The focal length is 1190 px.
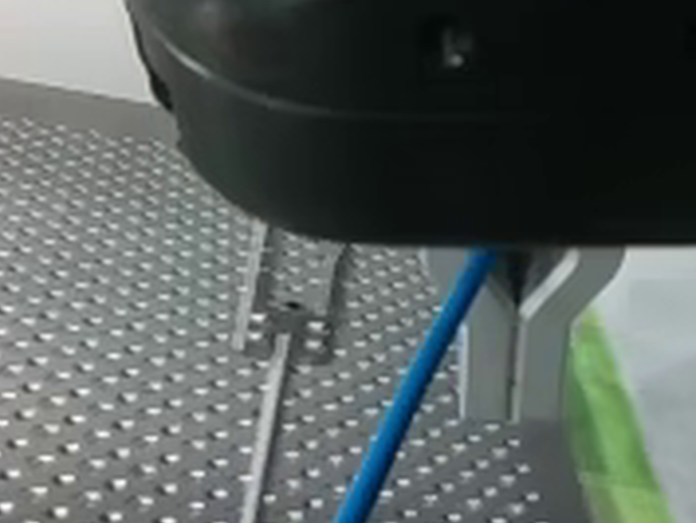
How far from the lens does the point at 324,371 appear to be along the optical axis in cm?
58.3

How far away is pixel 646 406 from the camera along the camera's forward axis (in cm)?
62.1

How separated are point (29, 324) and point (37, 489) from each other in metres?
0.120

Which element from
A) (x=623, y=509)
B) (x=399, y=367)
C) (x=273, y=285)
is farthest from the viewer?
(x=399, y=367)

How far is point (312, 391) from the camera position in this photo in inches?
22.33

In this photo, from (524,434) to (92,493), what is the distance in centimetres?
20.9

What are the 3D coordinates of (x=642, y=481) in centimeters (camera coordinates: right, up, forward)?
(14.0, -10.4, 55.5)

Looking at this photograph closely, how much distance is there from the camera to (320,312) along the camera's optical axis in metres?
0.391

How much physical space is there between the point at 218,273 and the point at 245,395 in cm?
11.3

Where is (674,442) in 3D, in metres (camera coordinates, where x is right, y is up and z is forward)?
(0.166, -0.092, 0.596)

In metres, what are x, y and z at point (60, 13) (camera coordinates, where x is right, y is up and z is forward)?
(-0.287, 0.248, 1.242)

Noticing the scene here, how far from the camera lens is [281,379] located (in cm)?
39.9

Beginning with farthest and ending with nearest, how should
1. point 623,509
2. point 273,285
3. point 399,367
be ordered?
point 399,367, point 623,509, point 273,285

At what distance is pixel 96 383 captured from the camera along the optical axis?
21.27 inches

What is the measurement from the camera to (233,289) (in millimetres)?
639

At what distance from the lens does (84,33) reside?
1251mm

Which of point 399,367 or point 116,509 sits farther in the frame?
point 399,367

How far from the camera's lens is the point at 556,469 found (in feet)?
1.802

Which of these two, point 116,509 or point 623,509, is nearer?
point 116,509

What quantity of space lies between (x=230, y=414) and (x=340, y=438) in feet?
0.166

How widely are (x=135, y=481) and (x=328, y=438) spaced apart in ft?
0.308

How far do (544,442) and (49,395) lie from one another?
230 millimetres

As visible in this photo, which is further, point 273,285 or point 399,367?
point 399,367
